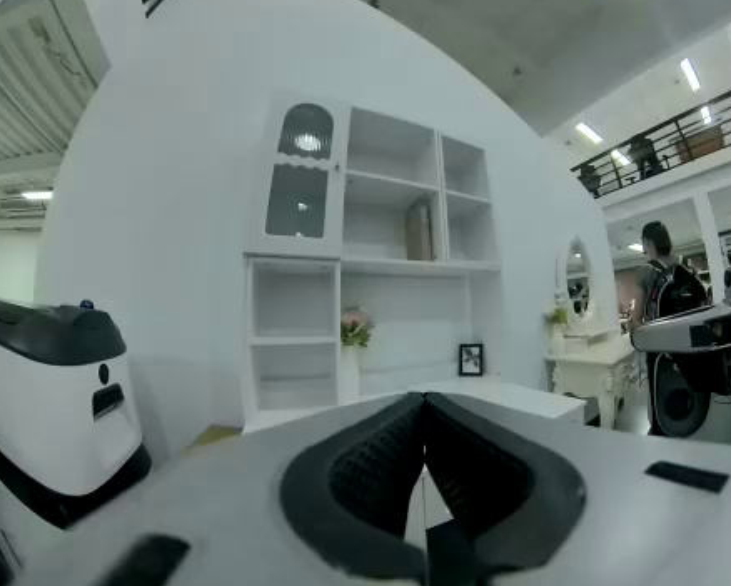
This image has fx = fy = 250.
Prompt: Which is the more distant of the spot at pixel x=476, y=276 and the spot at pixel x=553, y=286?
Response: the spot at pixel x=553, y=286

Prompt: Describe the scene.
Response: A black two-fingered gripper points toward a white desk with a hutch of shelves against a white wall, decorated with flowers and a small frame. To the right are a vanity with a mirror and a person wearing a backpack, with a railed upper level above. A white and black machine stands on the left.

Prompt: At what distance from the camera does the point at pixel x=302, y=181 appear in metres? A rough figure will do.
Response: 0.8 m

Prompt: Tell me how far into the scene the spot at pixel x=591, y=222 sits, measured from the camera. Measure in metres. A rough figure will do.
Response: 1.7 m

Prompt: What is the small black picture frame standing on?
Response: The white desk.

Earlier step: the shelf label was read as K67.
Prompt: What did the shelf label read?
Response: The shelf label read K67.

Prompt: Guess how far the spot at pixel x=284, y=52 is from the lens. Measure in metres. A rough figure will do.
Response: 1.1 m

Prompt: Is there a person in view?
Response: Yes, on the right.

